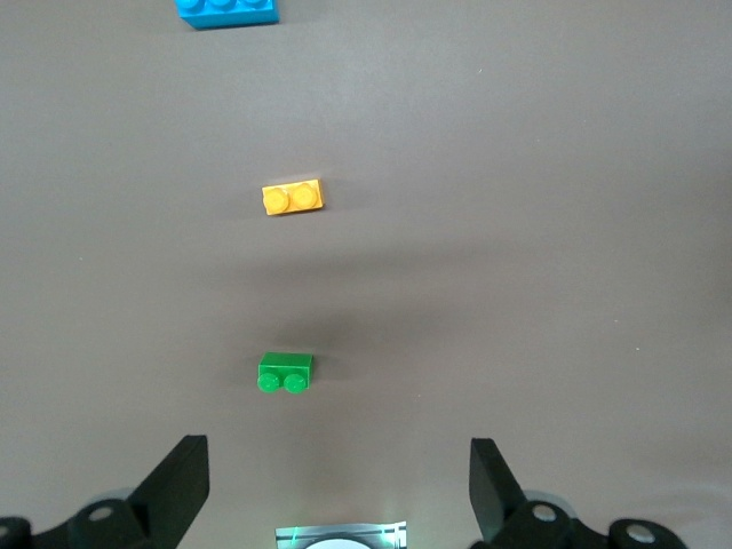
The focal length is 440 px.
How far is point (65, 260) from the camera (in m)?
0.53
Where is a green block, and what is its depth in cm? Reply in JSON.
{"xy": [288, 371], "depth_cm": 53.7}
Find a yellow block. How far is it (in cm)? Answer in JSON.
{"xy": [293, 197], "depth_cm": 48.3}
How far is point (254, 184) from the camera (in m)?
0.52
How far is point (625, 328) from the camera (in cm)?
58.2
